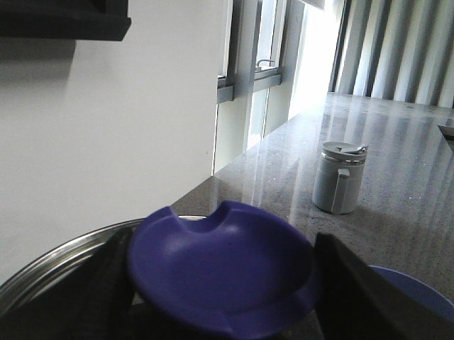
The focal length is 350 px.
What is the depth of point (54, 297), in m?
0.068
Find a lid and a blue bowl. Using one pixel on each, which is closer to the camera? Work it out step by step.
Lid: pixel (339, 150), depth ≈ 68.3 cm
Blue bowl: pixel (234, 274), depth ≈ 10.1 cm
Comparison: 10.1 < 68.3
Answer: blue bowl
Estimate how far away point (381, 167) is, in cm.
95.9
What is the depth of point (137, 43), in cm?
47.4
